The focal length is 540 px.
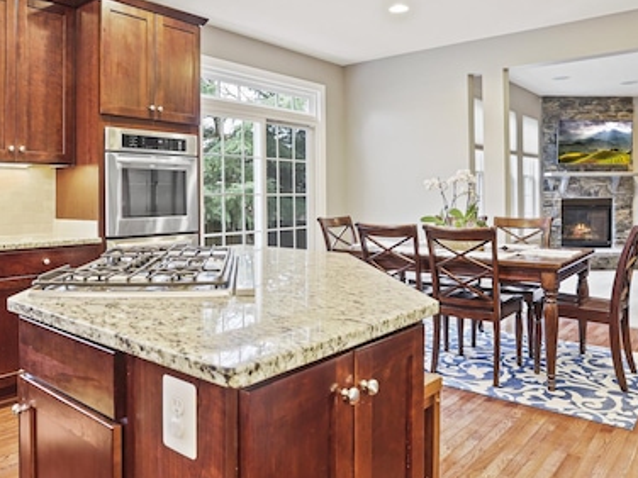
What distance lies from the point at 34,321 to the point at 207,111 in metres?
3.53

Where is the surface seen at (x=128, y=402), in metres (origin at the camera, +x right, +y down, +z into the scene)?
(-0.35, 0.30, 0.97)

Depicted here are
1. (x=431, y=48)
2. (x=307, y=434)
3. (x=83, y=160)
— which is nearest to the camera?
(x=307, y=434)

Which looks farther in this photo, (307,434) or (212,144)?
(212,144)

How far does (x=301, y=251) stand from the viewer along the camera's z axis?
2.47m

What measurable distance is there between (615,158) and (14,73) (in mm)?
8806

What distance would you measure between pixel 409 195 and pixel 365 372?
480cm

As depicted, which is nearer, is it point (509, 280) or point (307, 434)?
point (307, 434)

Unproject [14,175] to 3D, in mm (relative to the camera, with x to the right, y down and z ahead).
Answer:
(-1943, -405, 3263)

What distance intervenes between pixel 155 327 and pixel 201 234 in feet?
10.3

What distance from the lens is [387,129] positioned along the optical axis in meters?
5.81

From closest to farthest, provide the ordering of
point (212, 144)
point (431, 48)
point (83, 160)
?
1. point (83, 160)
2. point (212, 144)
3. point (431, 48)

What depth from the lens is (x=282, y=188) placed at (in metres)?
5.37

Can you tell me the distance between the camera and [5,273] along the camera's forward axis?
9.06ft

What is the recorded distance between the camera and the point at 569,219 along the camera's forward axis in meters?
9.18

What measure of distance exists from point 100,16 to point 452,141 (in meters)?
3.48

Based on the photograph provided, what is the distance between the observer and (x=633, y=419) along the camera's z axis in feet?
9.83

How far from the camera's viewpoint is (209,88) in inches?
178

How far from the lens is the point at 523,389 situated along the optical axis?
341 cm

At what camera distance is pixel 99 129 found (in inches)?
125

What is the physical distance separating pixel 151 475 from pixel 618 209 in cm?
969

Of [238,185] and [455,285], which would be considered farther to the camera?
[238,185]

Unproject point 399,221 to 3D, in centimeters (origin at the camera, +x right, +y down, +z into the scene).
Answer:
(83, -20, 583)
